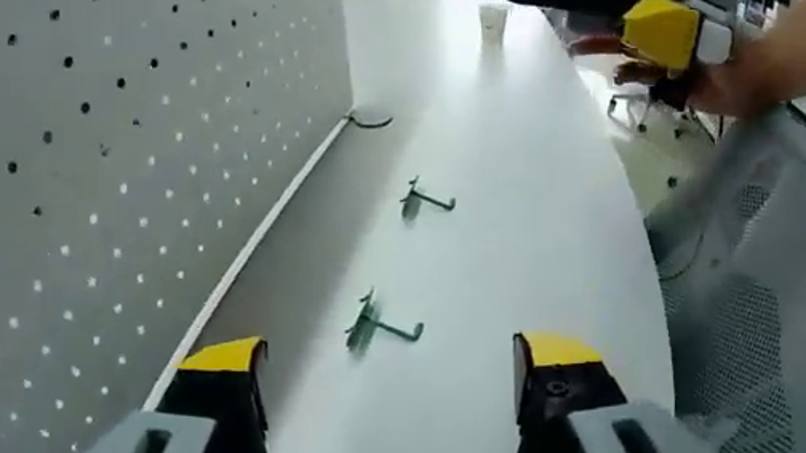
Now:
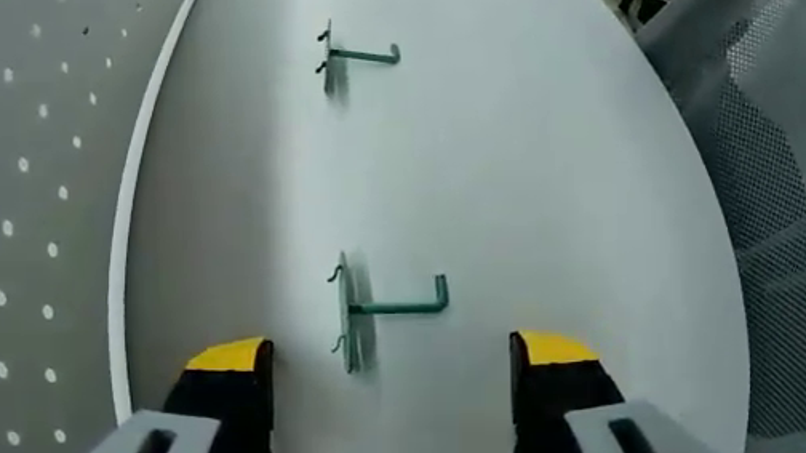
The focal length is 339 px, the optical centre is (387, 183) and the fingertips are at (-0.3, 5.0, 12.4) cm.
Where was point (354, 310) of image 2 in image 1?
[365, 318]
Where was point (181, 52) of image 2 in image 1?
[319, 169]
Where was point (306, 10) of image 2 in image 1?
[416, 157]
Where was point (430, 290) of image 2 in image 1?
[411, 328]
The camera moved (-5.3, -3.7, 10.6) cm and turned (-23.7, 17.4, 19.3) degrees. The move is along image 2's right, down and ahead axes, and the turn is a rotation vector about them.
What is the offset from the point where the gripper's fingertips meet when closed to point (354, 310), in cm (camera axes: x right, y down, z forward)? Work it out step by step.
Same point in image 1: (365, 318)
Lens distortion: small
Without the rotation = (365, 318) rotated by (23.7, -17.4, -19.3) degrees = (285, 193)
Disparity in y = 193 − 310 = -117 px
Pixels from centre = 193 − 183 = 10 px
Depth = (focal length × move down − pixels from centre × move ahead) / disparity = (339 × (-3.7) − 10 × 10.6) / (-117) = (-1254.3 − 106) / (-117) = -1360.3 / (-117) = 11.6 cm
Right of the camera ≈ -1.2 cm
Down from the camera ≈ 4.6 cm
From the fingertips = (right, down, depth) − fingertips = (-1.2, 4.6, 11.6) − (-0.3, 5.0, 12.4) = (-0.9, -0.4, -0.8) cm
Between the fingers? yes
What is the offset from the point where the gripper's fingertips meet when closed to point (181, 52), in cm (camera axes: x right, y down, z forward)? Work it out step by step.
Same point in image 1: (319, 169)
Lens distortion: too large to triangulate
Depth ≈ 19.6 cm
Right of the camera ≈ -14.6 cm
Down from the camera ≈ -9.3 cm
From the fingertips = (right, down, depth) − fingertips = (-14.6, -9.3, 19.6) − (-0.3, 5.0, 12.4) = (-14.3, -14.3, 7.2) cm
Between the fingers? no
